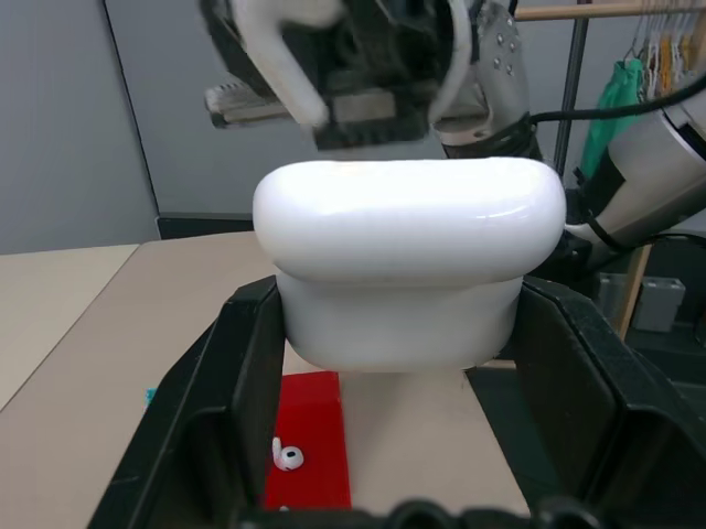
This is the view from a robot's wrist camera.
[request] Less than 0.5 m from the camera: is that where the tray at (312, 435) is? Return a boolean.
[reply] true
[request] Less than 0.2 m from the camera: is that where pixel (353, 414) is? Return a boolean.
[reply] false
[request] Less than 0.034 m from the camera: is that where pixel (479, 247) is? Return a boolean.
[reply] false
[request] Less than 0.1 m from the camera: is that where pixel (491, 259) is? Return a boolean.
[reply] true
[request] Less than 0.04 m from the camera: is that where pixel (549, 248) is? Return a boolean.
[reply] false
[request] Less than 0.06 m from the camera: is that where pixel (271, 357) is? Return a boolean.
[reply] false
